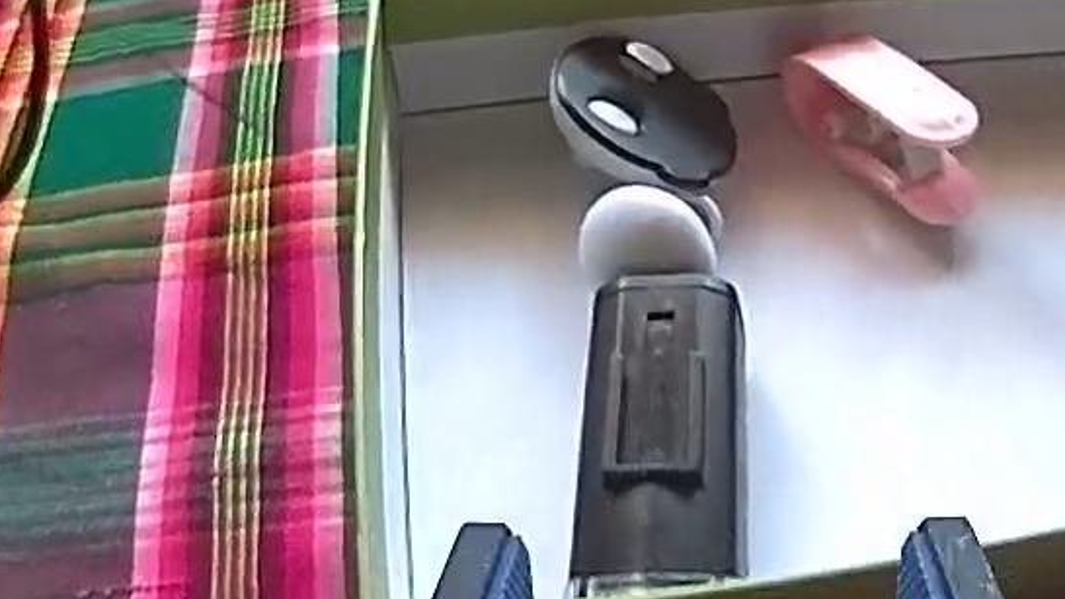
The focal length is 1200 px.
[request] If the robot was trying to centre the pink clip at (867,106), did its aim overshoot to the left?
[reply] yes
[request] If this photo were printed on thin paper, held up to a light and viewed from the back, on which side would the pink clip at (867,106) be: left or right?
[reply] left
